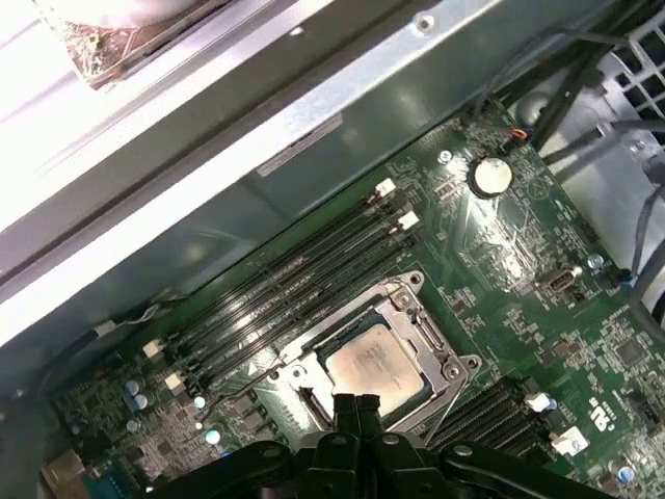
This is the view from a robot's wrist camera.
(1) how far away is the surface at (480, 60) from the camera in this shot
Solution: approximately 6.3 inches
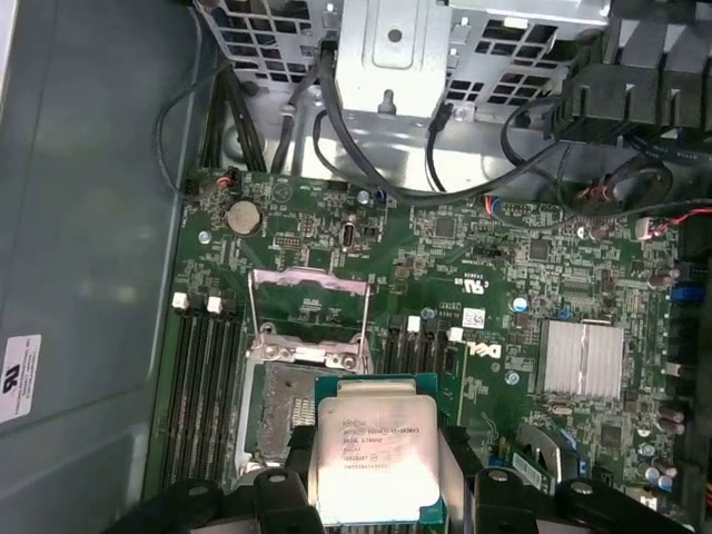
(2) how far away is the surface at (177, 228) from the camera in this shot
Solution: approximately 10.7 inches
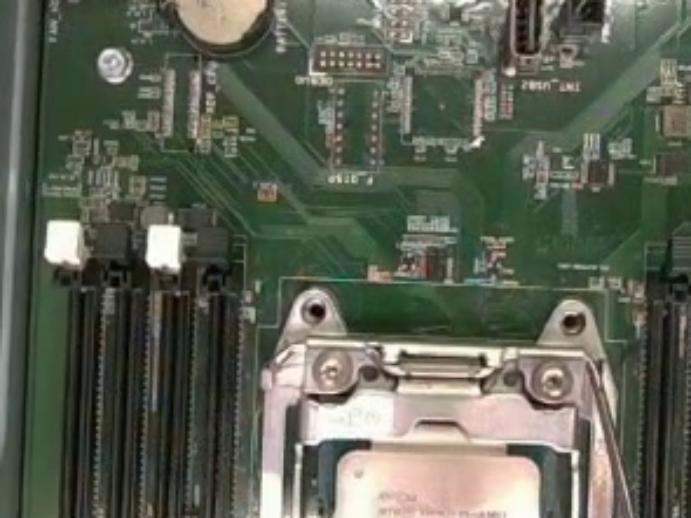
(3) how far away is the surface at (45, 134) from the camera in this shot
Solution: approximately 8.2 inches
